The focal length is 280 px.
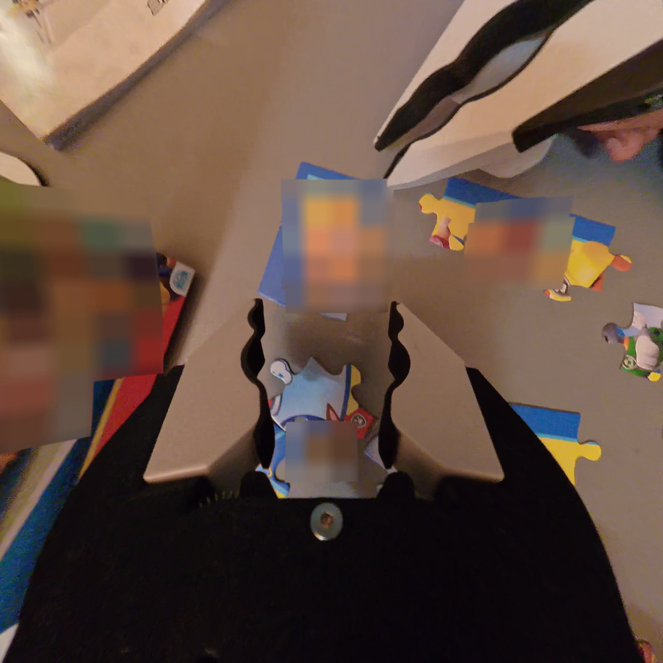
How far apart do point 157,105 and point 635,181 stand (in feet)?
1.024

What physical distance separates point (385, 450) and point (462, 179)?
0.588 feet

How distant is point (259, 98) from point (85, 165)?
115 millimetres

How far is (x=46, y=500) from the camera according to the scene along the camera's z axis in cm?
12.1

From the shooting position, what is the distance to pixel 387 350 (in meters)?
0.173

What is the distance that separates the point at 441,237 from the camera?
0.177 meters

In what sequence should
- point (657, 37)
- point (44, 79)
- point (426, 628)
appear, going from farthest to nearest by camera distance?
point (44, 79), point (657, 37), point (426, 628)

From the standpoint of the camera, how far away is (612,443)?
0.575ft

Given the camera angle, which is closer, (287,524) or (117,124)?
(287,524)

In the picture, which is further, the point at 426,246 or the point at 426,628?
the point at 426,246

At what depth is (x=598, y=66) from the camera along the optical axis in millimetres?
89

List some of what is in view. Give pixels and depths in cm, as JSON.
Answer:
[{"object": "grey table", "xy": [222, 143], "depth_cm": 17.5}]

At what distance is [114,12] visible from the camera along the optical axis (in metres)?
0.169

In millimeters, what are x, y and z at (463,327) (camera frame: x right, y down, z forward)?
(84, -3, 176)

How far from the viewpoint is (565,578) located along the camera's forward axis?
4.7cm

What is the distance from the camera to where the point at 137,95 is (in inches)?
6.87

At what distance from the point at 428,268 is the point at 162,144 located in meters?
0.184

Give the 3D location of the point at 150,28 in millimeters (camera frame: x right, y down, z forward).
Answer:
(-110, -185, 170)
